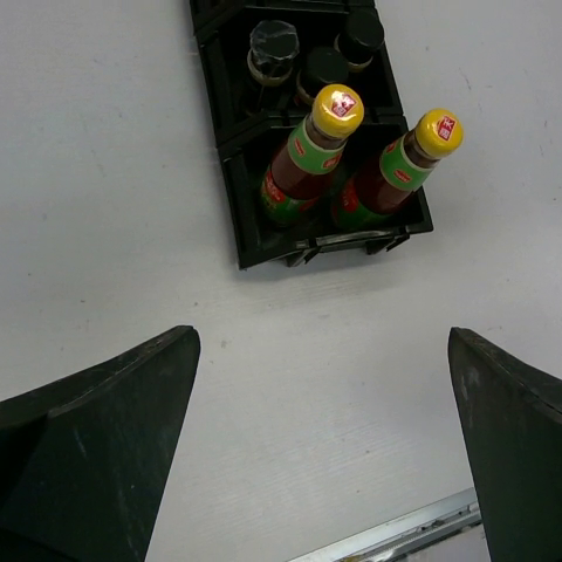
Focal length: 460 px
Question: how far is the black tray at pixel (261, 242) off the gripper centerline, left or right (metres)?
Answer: left by 0.065 metres

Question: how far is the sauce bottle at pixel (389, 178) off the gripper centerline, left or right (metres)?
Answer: right by 0.045 metres

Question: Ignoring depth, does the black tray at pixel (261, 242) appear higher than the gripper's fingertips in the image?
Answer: yes

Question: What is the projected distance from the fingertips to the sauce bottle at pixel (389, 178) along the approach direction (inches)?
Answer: about 8.6 inches

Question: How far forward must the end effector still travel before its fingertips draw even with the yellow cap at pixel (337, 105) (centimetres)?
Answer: about 19.4 centimetres

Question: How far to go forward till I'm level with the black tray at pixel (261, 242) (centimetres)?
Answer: about 21.0 centimetres

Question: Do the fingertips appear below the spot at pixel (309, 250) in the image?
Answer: yes

